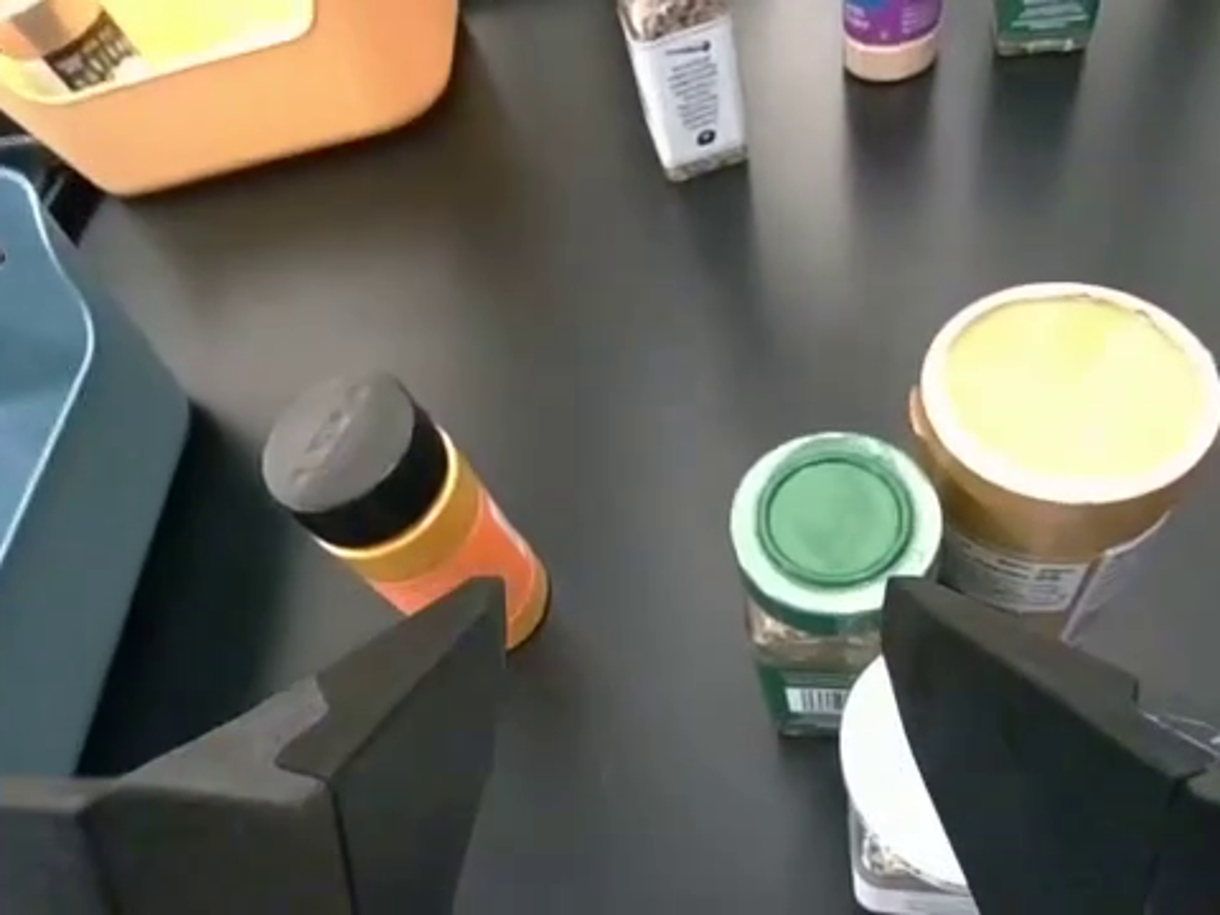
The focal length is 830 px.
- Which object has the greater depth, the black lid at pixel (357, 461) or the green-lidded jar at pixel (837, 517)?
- the black lid
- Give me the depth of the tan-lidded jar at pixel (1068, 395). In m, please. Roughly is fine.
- 0.18 m
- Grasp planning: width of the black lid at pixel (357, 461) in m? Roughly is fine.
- 0.04 m
